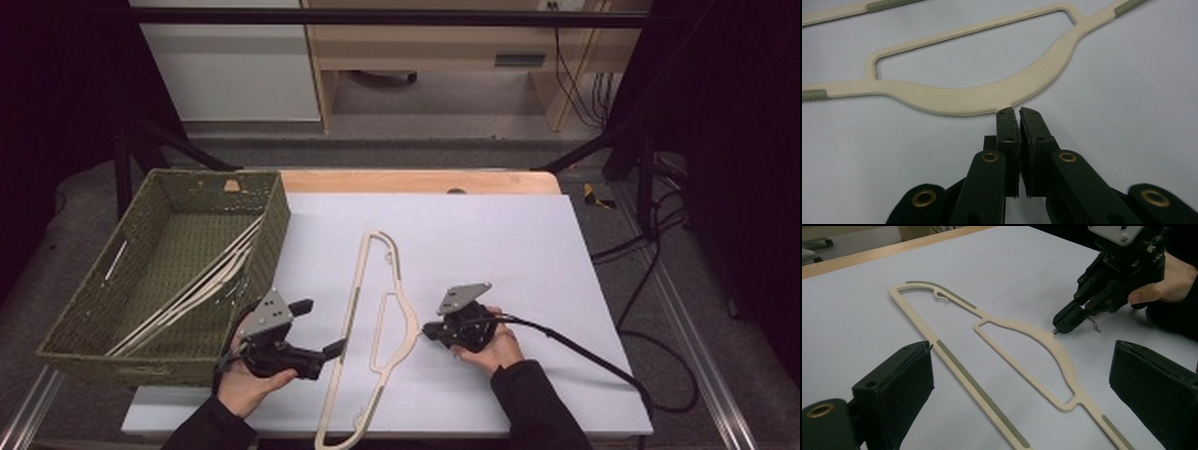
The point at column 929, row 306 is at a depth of 11 inches.
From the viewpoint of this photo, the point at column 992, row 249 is 17 inches away.
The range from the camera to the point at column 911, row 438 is 7 inches.
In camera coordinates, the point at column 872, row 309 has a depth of 11 inches.
